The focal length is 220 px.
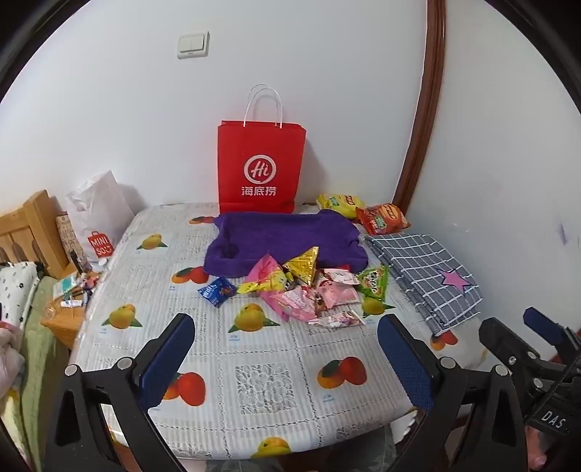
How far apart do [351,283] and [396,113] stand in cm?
66.1

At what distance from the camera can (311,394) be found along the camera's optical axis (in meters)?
0.269

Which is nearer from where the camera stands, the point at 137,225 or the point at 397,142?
the point at 137,225

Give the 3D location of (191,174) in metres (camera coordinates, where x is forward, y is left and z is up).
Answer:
(0.639, 0.305, 0.249)

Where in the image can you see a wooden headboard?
(29, 229)

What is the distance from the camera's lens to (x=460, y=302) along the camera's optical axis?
39.9 cm

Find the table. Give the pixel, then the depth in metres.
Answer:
[254,381], 0.279 metres

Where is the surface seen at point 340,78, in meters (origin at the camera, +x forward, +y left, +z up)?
(0.521, -0.165, 0.537)

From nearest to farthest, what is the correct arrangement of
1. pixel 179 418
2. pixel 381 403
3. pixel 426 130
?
pixel 179 418 → pixel 381 403 → pixel 426 130

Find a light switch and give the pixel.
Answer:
(193, 44)

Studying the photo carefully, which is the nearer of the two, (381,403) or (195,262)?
(381,403)

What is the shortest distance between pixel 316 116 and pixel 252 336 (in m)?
0.635

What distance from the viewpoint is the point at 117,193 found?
1.726 ft

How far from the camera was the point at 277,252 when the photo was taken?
529 millimetres

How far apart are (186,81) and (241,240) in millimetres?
496

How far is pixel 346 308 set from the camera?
41.7 cm

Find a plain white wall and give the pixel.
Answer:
(327, 55)

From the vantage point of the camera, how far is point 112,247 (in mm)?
553

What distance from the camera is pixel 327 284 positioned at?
428 mm

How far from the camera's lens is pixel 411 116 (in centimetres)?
63.0

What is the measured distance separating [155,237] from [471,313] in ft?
2.783
